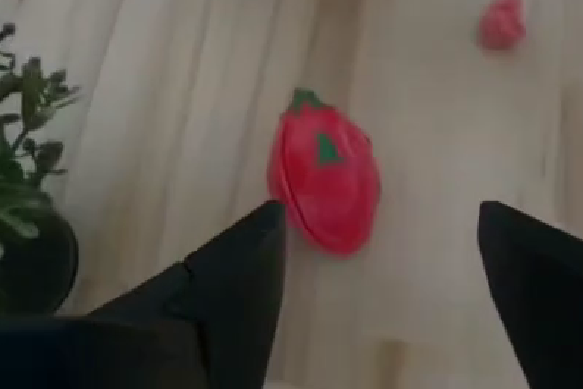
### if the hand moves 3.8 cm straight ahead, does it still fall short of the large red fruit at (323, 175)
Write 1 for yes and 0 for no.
1

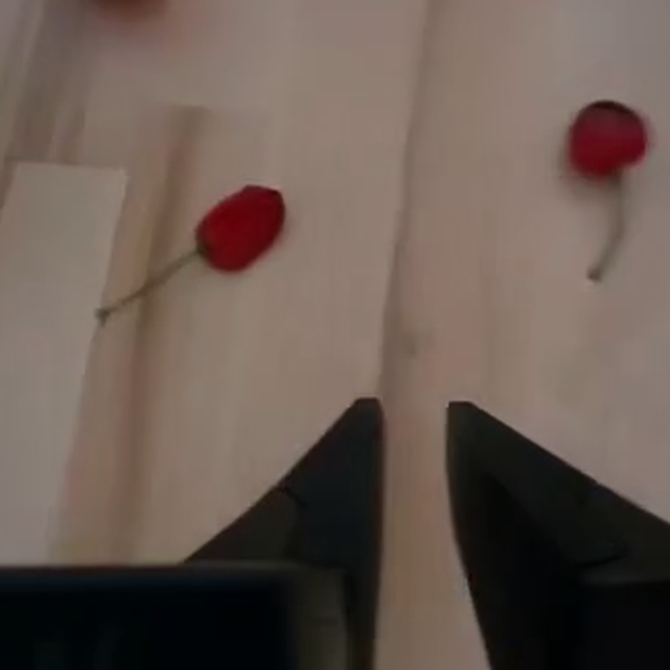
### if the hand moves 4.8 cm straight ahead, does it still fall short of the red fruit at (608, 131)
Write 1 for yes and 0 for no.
1

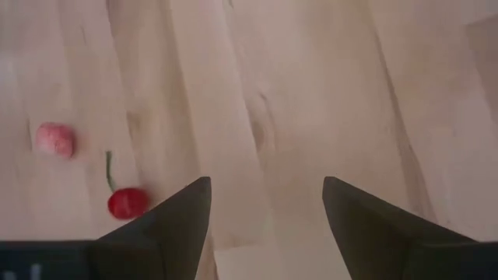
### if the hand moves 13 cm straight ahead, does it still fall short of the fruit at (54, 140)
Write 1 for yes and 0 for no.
0

